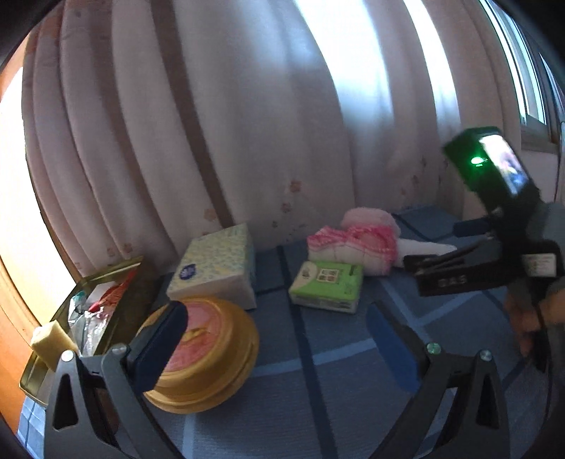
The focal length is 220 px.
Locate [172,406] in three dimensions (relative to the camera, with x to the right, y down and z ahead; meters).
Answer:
(-0.071, 0.113, 0.104)

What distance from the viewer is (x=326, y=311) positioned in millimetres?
203

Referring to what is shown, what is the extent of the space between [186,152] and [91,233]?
0.23 metres

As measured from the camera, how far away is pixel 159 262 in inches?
13.02

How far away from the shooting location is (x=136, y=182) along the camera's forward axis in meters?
0.26

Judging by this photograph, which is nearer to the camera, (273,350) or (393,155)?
(273,350)

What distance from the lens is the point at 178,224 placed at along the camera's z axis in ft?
1.00

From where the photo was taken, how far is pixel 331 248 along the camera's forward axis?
0.748ft

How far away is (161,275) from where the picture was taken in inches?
13.24

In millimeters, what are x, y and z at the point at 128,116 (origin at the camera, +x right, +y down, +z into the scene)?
(-201, -170, 206)

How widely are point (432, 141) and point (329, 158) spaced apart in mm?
199

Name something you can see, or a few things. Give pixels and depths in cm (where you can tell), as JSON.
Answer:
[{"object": "pale yellow block", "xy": [49, 339]}, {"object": "round gold container", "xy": [208, 357], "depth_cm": 12.4}]

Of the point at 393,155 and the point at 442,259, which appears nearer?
the point at 442,259

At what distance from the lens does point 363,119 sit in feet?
0.84

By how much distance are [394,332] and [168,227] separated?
0.32 meters

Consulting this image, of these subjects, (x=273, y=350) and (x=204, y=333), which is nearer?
(x=204, y=333)

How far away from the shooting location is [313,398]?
0.13 meters

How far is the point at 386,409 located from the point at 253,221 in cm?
28.7
